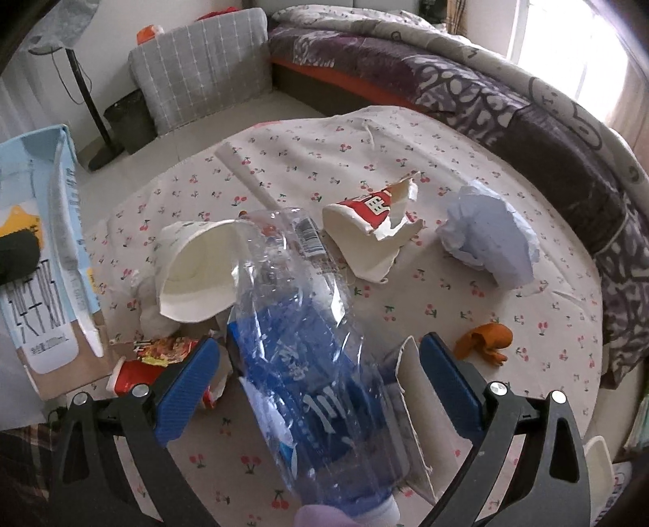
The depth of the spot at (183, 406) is 7.0 cm.
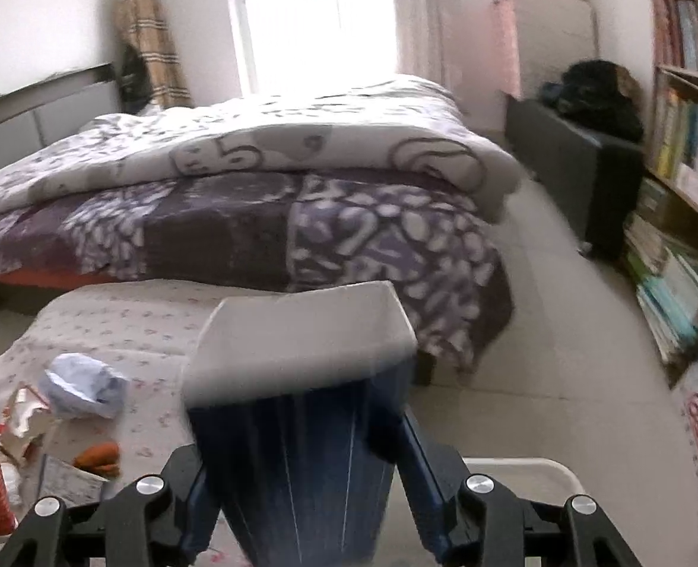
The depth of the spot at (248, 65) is 223.5 cm.
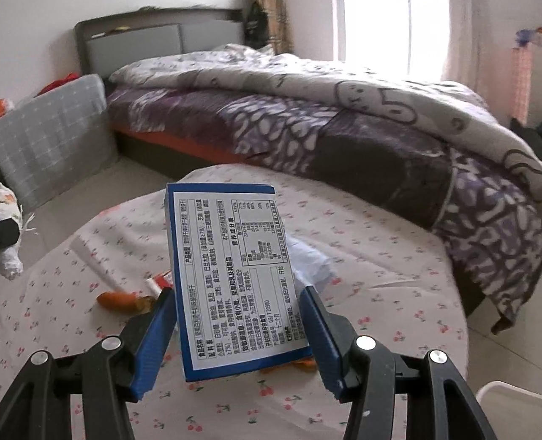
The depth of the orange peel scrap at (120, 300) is 25.3 cm.
